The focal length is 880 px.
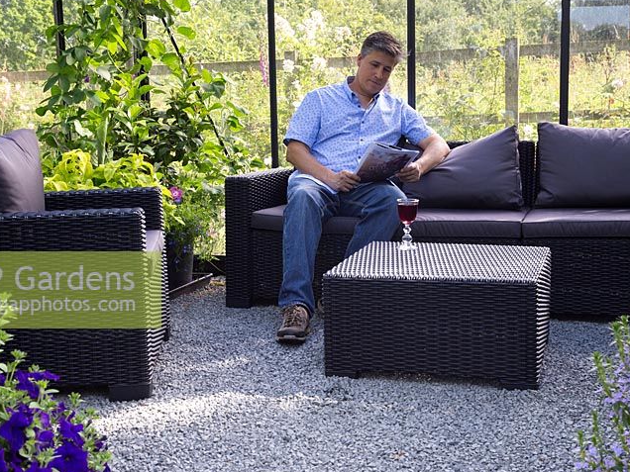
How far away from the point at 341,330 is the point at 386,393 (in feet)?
0.87

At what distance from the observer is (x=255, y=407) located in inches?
101

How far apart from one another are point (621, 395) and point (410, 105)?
10.1 ft

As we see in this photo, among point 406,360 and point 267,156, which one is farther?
point 267,156

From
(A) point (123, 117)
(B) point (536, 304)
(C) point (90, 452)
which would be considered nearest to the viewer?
(C) point (90, 452)

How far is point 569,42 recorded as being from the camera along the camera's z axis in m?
4.16

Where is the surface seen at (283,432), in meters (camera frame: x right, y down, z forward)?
(-0.08, 0.53, 2.37)

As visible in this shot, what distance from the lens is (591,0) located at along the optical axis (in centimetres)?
411

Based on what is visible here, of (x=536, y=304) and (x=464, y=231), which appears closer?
(x=536, y=304)

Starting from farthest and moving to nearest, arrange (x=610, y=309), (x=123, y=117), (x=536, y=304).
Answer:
(x=123, y=117) → (x=610, y=309) → (x=536, y=304)

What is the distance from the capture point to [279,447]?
2.27 meters

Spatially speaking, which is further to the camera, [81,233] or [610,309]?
[610,309]

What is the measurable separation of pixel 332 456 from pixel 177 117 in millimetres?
2540

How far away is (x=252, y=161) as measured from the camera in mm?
4428

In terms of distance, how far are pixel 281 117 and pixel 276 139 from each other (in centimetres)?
12

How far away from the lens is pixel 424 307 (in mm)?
2728

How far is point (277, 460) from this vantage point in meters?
2.18

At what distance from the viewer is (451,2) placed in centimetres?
431

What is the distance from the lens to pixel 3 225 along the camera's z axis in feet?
8.25

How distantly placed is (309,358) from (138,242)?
2.65ft

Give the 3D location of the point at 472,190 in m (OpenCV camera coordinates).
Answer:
(0.70, -0.20, 3.85)

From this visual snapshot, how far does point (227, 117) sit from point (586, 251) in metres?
1.96

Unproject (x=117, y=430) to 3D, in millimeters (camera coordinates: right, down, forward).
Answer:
(-538, 531, 2389)
